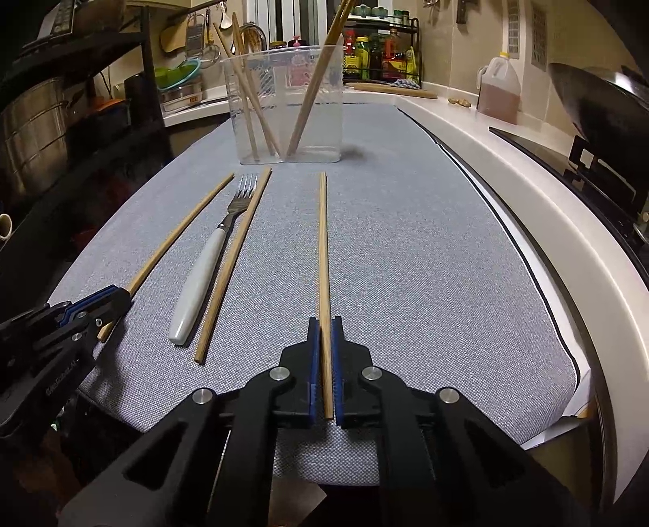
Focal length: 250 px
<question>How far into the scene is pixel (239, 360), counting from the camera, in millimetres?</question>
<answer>119 mm.</answer>
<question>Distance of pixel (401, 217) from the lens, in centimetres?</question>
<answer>21 cm.</answer>
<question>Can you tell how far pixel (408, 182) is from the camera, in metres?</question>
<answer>0.26 m.</answer>
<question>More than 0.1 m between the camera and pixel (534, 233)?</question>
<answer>Yes.</answer>
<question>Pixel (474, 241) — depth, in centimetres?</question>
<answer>18 cm.</answer>
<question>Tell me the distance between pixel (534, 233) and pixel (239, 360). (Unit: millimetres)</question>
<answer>245 mm.</answer>
